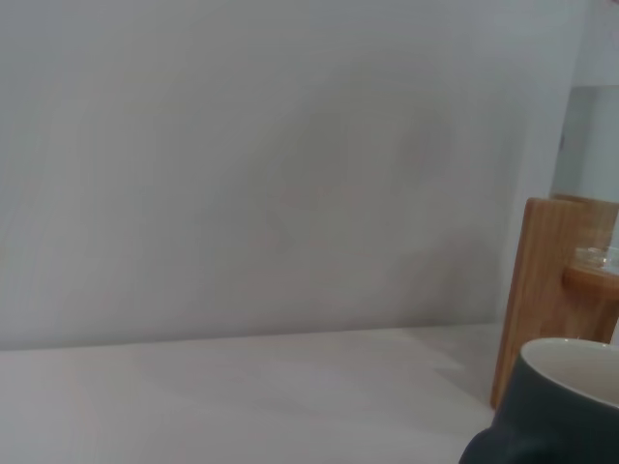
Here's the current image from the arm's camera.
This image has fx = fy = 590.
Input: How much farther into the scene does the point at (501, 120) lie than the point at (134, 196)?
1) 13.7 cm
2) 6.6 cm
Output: 1
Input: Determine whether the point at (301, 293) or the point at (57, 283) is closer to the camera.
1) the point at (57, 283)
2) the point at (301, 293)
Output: 1
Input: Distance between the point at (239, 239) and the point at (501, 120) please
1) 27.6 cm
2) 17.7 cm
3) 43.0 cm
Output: 1
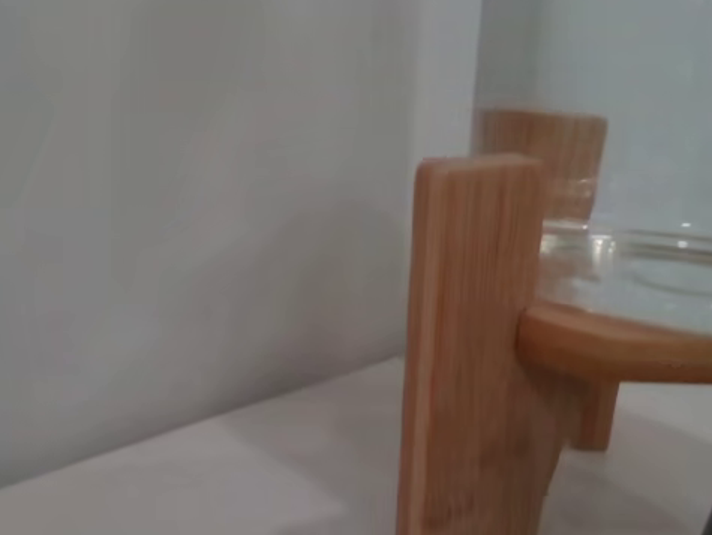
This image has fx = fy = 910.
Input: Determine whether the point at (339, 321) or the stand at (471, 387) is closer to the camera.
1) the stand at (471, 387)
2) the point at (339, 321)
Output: 1
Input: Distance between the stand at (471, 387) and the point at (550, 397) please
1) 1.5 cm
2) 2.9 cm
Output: 2
